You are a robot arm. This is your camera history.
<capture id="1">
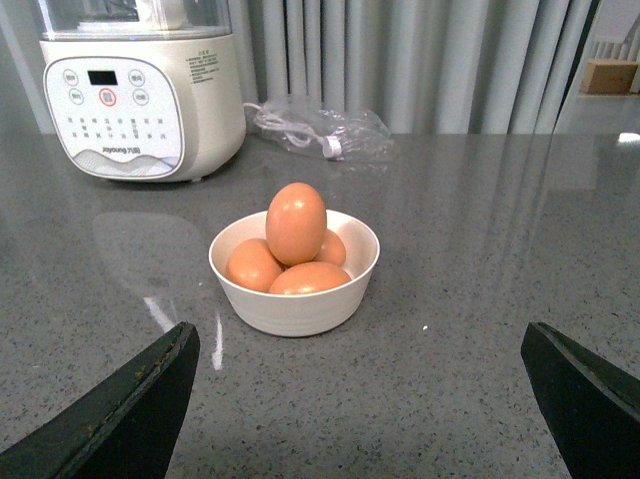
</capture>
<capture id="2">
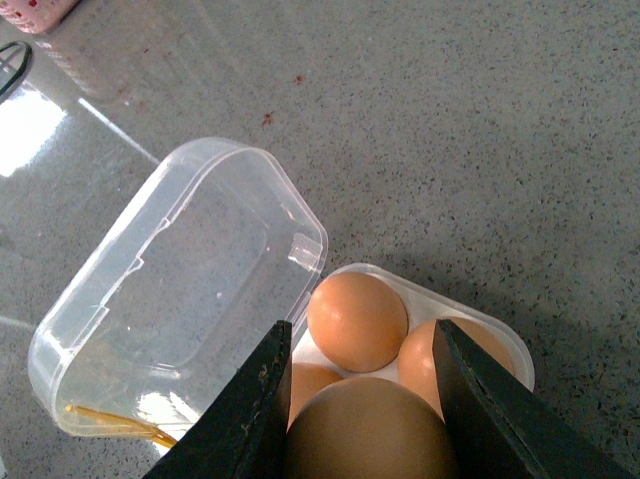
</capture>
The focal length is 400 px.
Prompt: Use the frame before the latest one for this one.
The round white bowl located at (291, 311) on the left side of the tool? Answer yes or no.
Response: yes

